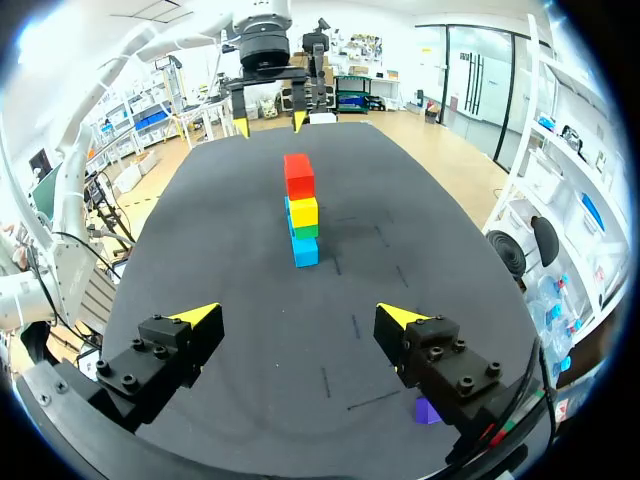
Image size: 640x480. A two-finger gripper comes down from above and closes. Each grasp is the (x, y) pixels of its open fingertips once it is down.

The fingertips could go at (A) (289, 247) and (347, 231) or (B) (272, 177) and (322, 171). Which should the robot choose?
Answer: B

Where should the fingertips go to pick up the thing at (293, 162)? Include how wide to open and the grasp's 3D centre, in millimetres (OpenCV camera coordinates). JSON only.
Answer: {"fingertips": [[278, 195], [321, 189]], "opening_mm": 52, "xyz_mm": [-8, -49, 250]}

